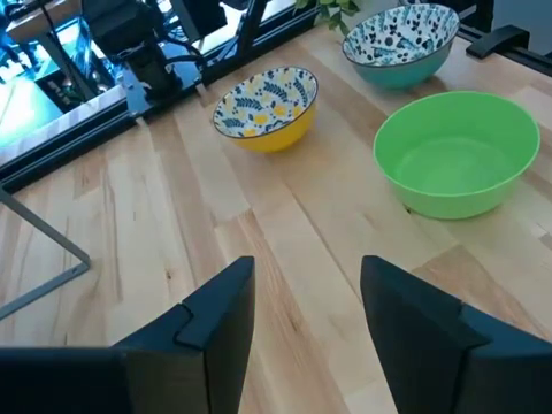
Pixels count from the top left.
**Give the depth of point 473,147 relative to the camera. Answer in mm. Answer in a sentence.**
Point 473,147 sits 331 millimeters from the camera.

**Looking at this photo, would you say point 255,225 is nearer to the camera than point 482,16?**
Yes

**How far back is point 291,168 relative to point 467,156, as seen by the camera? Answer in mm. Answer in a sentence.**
Seen from the camera, point 291,168 lies further off than point 467,156 by about 73 millimeters.

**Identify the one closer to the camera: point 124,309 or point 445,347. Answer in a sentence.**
In the depth comparison of point 124,309 and point 445,347, the closer one is point 445,347.

